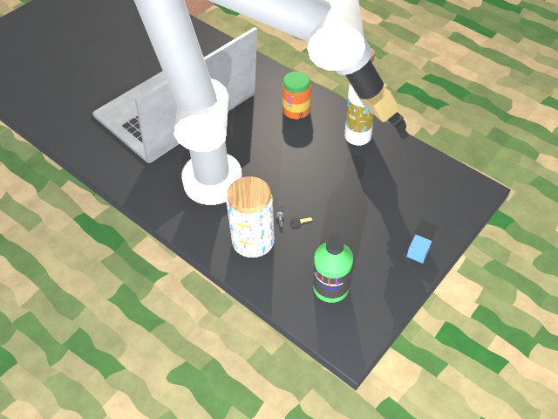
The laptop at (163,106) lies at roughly 4.1 ft from the camera.
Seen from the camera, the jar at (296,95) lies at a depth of 4.5 ft.
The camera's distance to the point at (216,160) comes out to 4.0 ft.
